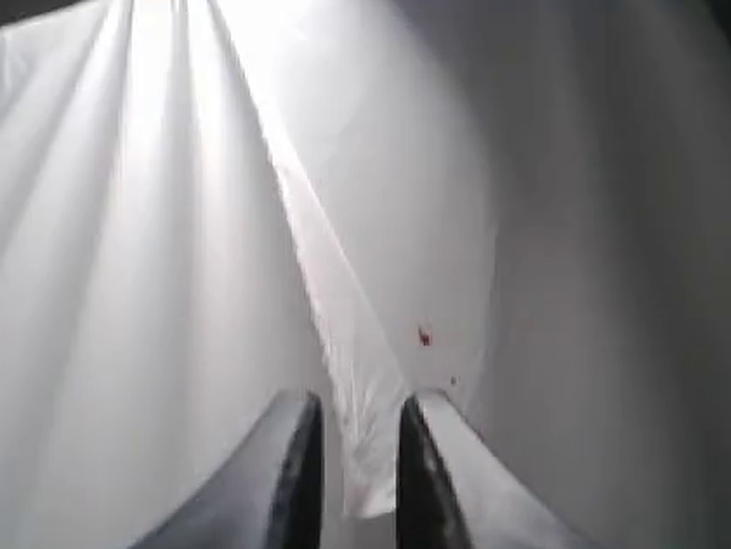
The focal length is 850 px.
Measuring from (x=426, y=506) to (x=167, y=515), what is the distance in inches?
36.56

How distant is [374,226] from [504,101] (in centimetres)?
21.9

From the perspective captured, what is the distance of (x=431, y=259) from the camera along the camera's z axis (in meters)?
1.001

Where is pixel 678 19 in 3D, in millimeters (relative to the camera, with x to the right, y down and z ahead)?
(369, -301, 1019)

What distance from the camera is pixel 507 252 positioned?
100.7 centimetres

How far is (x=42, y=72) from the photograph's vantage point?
100.9cm

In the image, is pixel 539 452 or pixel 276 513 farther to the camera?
pixel 539 452

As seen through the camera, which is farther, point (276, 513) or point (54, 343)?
point (54, 343)

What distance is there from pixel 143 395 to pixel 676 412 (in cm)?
60.6

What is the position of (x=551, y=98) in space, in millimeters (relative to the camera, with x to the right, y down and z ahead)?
(224, -213, 1033)

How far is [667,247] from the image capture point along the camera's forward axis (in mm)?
1007

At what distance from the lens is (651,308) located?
1001 mm

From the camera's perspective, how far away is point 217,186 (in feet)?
3.214

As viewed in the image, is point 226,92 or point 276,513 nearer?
point 276,513

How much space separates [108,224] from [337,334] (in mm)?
294

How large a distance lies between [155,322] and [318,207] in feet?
0.752

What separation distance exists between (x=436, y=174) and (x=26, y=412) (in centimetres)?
54.1

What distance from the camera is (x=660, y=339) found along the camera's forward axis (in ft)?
3.273

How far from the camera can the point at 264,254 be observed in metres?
0.977

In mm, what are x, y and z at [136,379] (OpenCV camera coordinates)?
(-259, 119, 968)

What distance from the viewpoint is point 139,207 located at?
98.9cm
